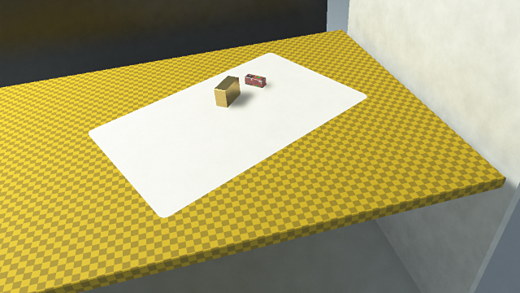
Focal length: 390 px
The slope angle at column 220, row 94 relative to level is 89°.
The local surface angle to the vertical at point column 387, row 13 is 0°.
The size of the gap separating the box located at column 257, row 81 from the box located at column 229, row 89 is 5.3cm.
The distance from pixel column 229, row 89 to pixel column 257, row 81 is 11.4cm.
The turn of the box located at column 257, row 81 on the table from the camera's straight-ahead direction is 56°.
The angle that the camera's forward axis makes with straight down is 52°.
